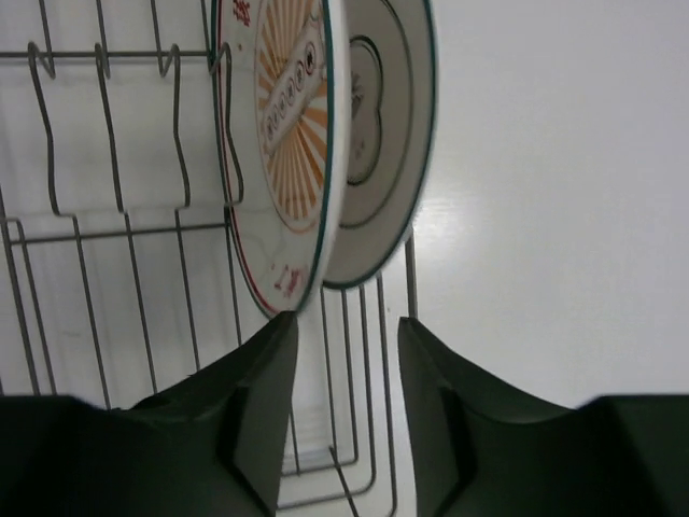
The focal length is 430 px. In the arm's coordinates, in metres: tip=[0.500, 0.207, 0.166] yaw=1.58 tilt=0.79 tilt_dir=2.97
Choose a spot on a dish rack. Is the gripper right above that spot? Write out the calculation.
Dish rack: at (58, 255)
Spot straight below the gripper: (305, 275)
Gap right in the picture ≈ -0.163 m
Gap up in the picture ≈ 0.017 m
Picture right, in the arm's axes = (cos(yaw), sin(yaw)) = (cos(1.58), sin(1.58)) = (-0.009, 1.000)
Picture up, in the arm's axes = (-sin(yaw), cos(yaw)) = (-1.000, -0.009)
Move = gap right × picture right + gap up × picture up = -0.163 × (-0.009, 1.000) + 0.017 × (-1.000, -0.009) = (-0.016, -0.163) m
Target = tip + move = (0.500, 0.207) + (-0.016, -0.163) = (0.484, 0.044) m
Distance to move = √((-0.016)² + (-0.163)²) = 0.164 m
Lined up (within 0.02 m)? 0.164 ≥ 0.02, so no
